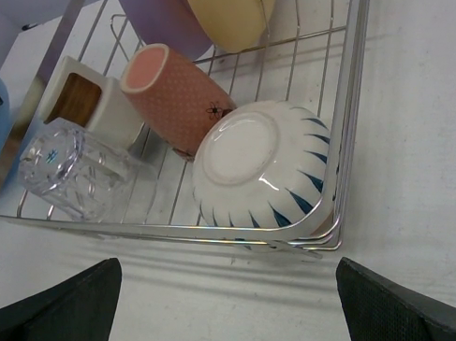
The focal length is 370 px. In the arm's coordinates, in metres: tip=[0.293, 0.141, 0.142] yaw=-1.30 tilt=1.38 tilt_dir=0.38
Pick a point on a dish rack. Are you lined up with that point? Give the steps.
Dish rack: pixel (306, 62)
Going straight down, the gripper lands at: (322, 314)
Gap right in the image ≈ 0.013 m (measured in the arm's xy plane; from this camera angle, the point appears left of the landing spot)
Gap up in the image ≈ 0.231 m
Image right, in the arm's axes = (cos(yaw), sin(yaw)) = (cos(-1.30), sin(-1.30)) = (0.267, -0.964)
Image up, in the arm's axes = (-sin(yaw), cos(yaw)) = (0.964, 0.267)
Move = gap right · image right + gap up · image up = 0.013 · (0.267, -0.964) + 0.231 · (0.964, 0.267) = (0.226, 0.049) m
New position = tip + move = (0.293, 0.141) + (0.226, 0.049) = (0.519, 0.190) m
Distance to move = √(0.226² + 0.049²) = 0.231 m
Lined up (within 0.02 m)? 0.231 ≥ 0.02, so no
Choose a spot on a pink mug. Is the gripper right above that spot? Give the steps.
Pink mug: pixel (175, 96)
Going straight down, the gripper lands at: (322, 314)
Gap right in the image ≈ -0.060 m
Gap up in the image ≈ 0.140 m
Image right, in the arm's axes = (cos(yaw), sin(yaw)) = (cos(-1.30), sin(-1.30)) = (0.267, -0.964)
Image up, in the arm's axes = (-sin(yaw), cos(yaw)) = (0.964, 0.267)
Move = gap right · image right + gap up · image up = -0.060 · (0.267, -0.964) + 0.140 · (0.964, 0.267) = (0.119, 0.095) m
New position = tip + move = (0.293, 0.141) + (0.119, 0.095) = (0.412, 0.236) m
Distance to move = √(0.119² + 0.095²) = 0.152 m
Lined up (within 0.02 m)? 0.152 ≥ 0.02, so no
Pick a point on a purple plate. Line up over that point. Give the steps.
Purple plate: pixel (156, 7)
Going straight down, the gripper lands at: (322, 314)
Gap right in the image ≈ -0.069 m
Gap up in the image ≈ 0.220 m
Image right, in the arm's axes = (cos(yaw), sin(yaw)) = (cos(-1.30), sin(-1.30)) = (0.267, -0.964)
Image up, in the arm's axes = (-sin(yaw), cos(yaw)) = (0.964, 0.267)
Move = gap right · image right + gap up · image up = -0.069 · (0.267, -0.964) + 0.220 · (0.964, 0.267) = (0.194, 0.125) m
New position = tip + move = (0.293, 0.141) + (0.194, 0.125) = (0.487, 0.266) m
Distance to move = √(0.194² + 0.125²) = 0.231 m
Already lined up (within 0.02 m)? 0.231 ≥ 0.02, so no
